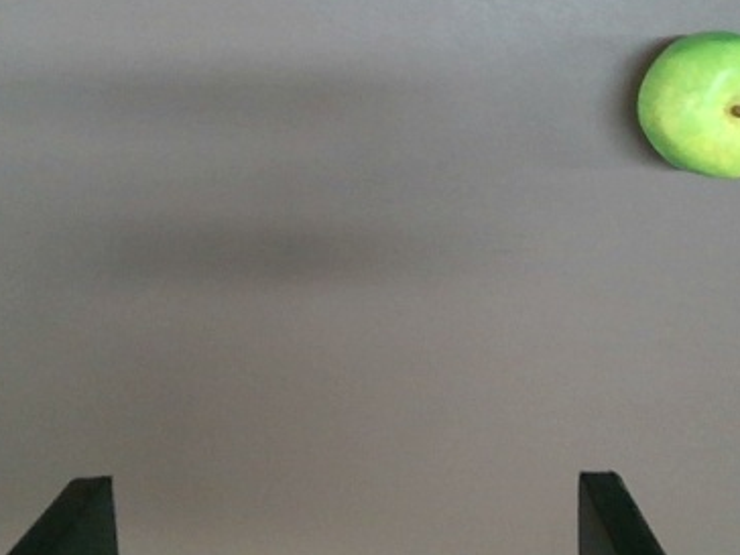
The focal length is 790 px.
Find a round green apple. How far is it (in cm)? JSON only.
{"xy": [722, 92], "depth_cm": 40.8}
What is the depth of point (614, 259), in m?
0.494
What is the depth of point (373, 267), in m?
0.496
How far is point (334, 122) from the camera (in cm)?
47.6
